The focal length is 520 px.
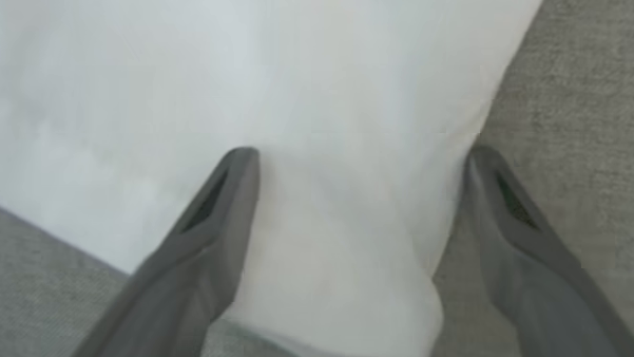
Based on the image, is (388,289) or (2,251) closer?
(388,289)

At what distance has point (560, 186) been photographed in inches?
3.72

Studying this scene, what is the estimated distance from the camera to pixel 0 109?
0.394 feet

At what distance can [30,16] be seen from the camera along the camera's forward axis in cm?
11.4

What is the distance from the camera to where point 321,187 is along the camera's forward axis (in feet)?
0.337

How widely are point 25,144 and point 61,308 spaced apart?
0.133 feet

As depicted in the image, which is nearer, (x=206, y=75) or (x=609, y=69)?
(x=609, y=69)

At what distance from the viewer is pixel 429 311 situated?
103mm

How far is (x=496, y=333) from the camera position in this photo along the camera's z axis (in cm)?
10.5

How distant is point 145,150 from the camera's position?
0.115 meters

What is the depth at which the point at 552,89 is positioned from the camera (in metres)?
0.092

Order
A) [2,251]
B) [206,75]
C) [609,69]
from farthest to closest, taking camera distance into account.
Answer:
1. [2,251]
2. [206,75]
3. [609,69]

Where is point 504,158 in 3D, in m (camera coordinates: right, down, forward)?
(0.035, -0.004, 0.095)

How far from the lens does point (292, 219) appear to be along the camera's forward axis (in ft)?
0.348

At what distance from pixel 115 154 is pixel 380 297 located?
0.210 feet

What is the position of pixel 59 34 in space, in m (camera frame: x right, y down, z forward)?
(-0.056, -0.031, 0.114)

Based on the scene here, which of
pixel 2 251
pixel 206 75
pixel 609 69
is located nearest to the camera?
pixel 609 69

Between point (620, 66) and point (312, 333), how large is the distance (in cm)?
7.9

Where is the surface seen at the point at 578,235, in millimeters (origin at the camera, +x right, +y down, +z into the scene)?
(49, 11, 95)

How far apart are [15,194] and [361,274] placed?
8.2cm

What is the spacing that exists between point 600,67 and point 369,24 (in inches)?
1.73

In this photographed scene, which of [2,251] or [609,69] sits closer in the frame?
[609,69]

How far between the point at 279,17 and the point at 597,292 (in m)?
0.074
